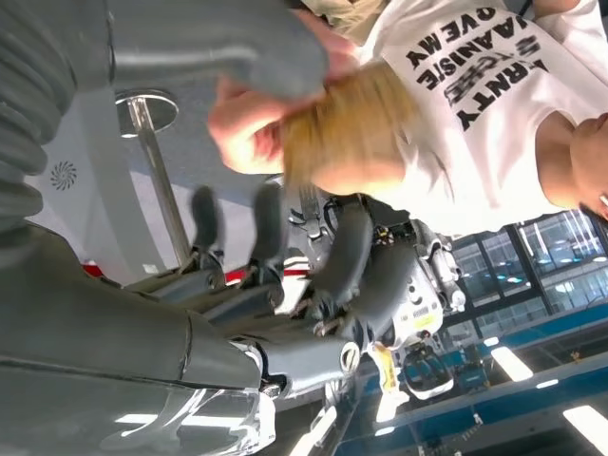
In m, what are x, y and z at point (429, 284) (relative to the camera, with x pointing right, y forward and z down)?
(0.584, 1.870, 0.262)

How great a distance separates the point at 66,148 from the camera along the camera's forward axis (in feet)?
4.184

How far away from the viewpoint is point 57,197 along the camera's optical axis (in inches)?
48.93

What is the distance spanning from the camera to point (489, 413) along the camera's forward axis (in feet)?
11.330

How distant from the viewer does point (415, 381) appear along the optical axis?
1.879m

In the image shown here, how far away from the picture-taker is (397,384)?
1.874m

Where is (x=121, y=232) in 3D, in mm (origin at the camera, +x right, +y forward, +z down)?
(-553, 1262, 13)

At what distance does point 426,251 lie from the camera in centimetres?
202.8

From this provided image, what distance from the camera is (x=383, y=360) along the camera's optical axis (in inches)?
73.45

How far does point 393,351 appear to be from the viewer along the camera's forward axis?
1893 mm

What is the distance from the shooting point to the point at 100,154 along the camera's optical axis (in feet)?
4.344
